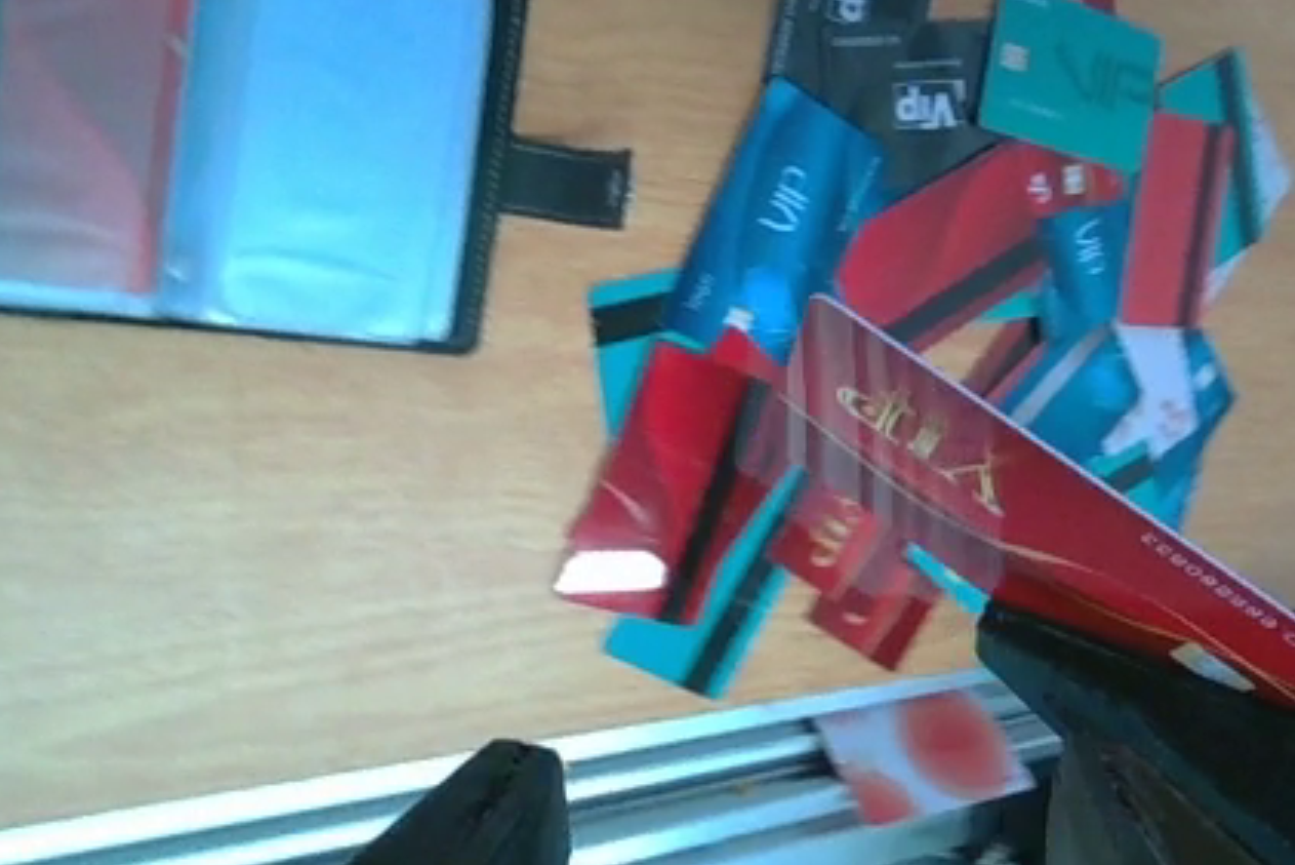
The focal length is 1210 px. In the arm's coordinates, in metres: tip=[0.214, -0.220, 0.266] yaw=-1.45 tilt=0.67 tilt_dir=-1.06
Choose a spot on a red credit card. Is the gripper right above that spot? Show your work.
Red credit card: pixel (964, 484)
Spot straight below the gripper: (208, 337)
Offset right in the picture ≈ 0.061 m
Offset up in the picture ≈ 0.004 m
Picture right, in the arm's axes = (cos(yaw), sin(yaw)) = (cos(-1.45), sin(-1.45)) = (0.121, -0.993)
Picture up, in the arm's axes = (-sin(yaw), cos(yaw)) = (0.993, 0.121)
Move = offset right × picture right + offset up × picture up = 0.061 × (0.121, -0.993) + 0.004 × (0.993, 0.121) = (0.011, -0.060) m
Goal = tip + move = (0.214, -0.220) + (0.011, -0.060) = (0.225, -0.280) m
Length of the move = √(0.011² + (-0.060)²) = 0.061 m
Lined up (within 0.02 m)? 0.061 ≥ 0.02, so no
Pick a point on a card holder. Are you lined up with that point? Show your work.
Card holder: pixel (127, 96)
Spot straight below the gripper: (208, 337)
Offset right in the picture ≈ -0.014 m
Offset up in the picture ≈ 0.058 m
Picture right, in the arm's axes = (cos(yaw), sin(yaw)) = (cos(-1.45), sin(-1.45)) = (0.121, -0.993)
Picture up, in the arm's axes = (-sin(yaw), cos(yaw)) = (0.993, 0.121)
Move = offset right × picture right + offset up × picture up = -0.014 × (0.121, -0.993) + 0.058 × (0.993, 0.121) = (0.056, 0.021) m
Goal = tip + move = (0.214, -0.220) + (0.056, 0.021) = (0.270, -0.199) m
Length of the move = √(0.056² + 0.021²) = 0.060 m
Lined up (within 0.02 m)? 0.060 ≥ 0.02, so no
